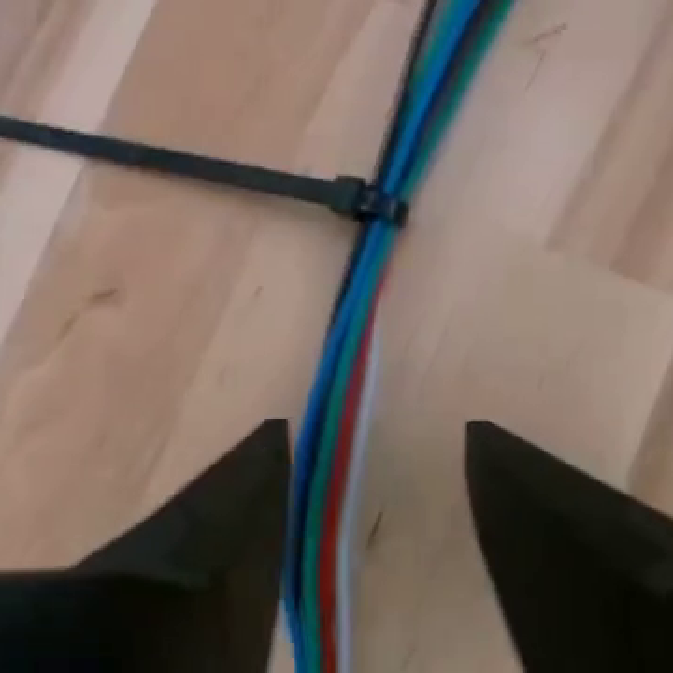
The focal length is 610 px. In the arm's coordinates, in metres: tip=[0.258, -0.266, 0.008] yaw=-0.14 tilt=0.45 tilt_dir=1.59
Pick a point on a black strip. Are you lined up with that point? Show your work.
Black strip: pixel (346, 193)
Spot straight below the gripper: (384, 444)
Error right in the image ≈ -0.007 m
Error up in the image ≈ 0.051 m
Image right, in the arm's axes = (cos(yaw), sin(yaw)) = (cos(-0.14), sin(-0.14)) = (0.990, -0.140)
Image up, in the arm's axes = (-sin(yaw), cos(yaw)) = (0.140, 0.990)
Move = error right · image right + error up · image up = -0.007 · (0.990, -0.140) + 0.051 · (0.140, 0.990) = (0.000, 0.051) m
Target = tip + move = (0.258, -0.266) + (0.000, 0.051) = (0.258, -0.215) m
Length of the move = √(0.000² + 0.051²) = 0.051 m
Lined up (within 0.02 m)? 0.051 ≥ 0.02, so no
